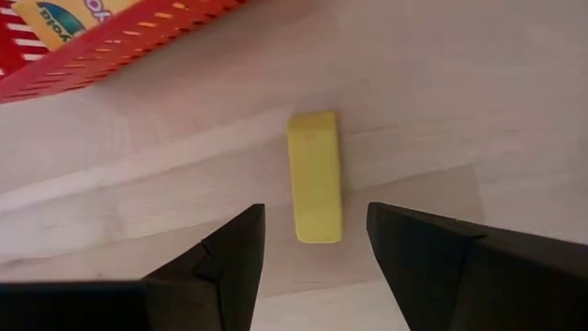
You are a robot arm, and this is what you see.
Input: Looking at this photo, what's the depth of the spot at column 137, row 52 in centimetres?
Output: Approximately 13.4 centimeters.
Input: What is the depth separation between the spot at column 63, row 91 and the spot at column 27, row 218, the farther of the two in centimetres?
Output: Approximately 4.0 centimeters.
Input: I'm wondering how far the spot at column 137, row 52 is from the spot at column 27, row 218. Measure in centimetres.
Output: Approximately 13.5 centimeters.
Input: quick check: the spot at column 481, row 167 or the spot at column 159, row 106 closer to cam?
Output: The spot at column 481, row 167.
Input: Guess how far the spot at column 260, row 148 is from the lens. Measure in centimetres.
Output: Approximately 14.8 centimeters.
Input: What's the camera's distance to the spot at column 229, row 153 in centimetres?
Output: Approximately 15.2 centimeters.
Input: Find the real distance, not the image one, between the spot at column 260, row 148 and the spot at column 481, row 167. Measure in centimetres.
Output: Approximately 10.0 centimeters.
